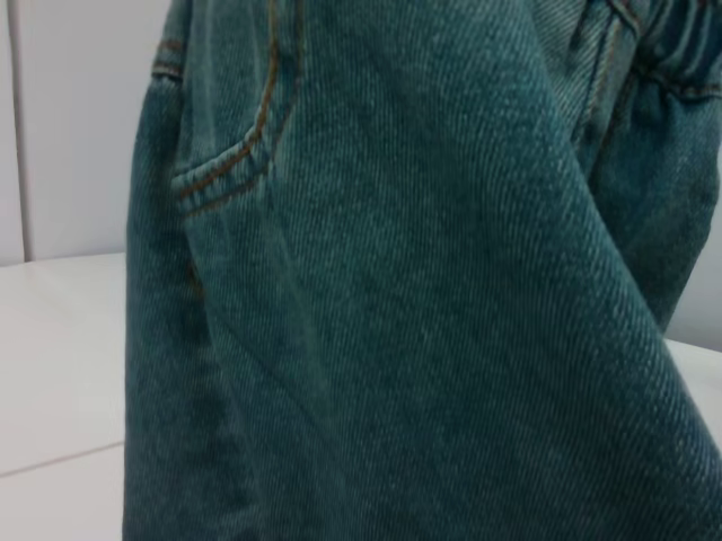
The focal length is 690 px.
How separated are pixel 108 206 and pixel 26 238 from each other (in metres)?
0.116

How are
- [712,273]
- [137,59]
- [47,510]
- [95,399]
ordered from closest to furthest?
[47,510], [95,399], [712,273], [137,59]

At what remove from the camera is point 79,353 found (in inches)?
22.13

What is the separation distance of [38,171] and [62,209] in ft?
0.185

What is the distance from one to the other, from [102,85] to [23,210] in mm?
197

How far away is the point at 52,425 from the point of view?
1.403 ft

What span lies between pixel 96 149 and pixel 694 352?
2.517ft

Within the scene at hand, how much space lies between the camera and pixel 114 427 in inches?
16.73

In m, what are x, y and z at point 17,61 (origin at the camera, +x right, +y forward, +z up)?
(-0.415, 0.856, 0.264)

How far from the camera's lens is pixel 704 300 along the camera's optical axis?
2.197 feet

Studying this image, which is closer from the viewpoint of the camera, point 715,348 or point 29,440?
point 29,440

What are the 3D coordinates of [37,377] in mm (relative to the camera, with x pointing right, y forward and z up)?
(-232, 509, -75)

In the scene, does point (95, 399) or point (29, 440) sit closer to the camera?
point (29, 440)

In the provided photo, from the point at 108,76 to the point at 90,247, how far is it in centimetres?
23.5

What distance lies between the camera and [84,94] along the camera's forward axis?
0.917 meters

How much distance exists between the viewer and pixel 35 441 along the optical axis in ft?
1.333

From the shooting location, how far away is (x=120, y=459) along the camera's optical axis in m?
0.386

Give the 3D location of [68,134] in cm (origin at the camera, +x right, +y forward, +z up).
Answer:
(-37.6, 91.4, 18.5)

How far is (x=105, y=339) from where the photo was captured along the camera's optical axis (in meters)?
0.597

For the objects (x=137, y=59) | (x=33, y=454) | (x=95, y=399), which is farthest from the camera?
(x=137, y=59)

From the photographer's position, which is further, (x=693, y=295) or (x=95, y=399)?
(x=693, y=295)

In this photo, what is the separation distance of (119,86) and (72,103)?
68 millimetres

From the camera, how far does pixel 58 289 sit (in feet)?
2.551
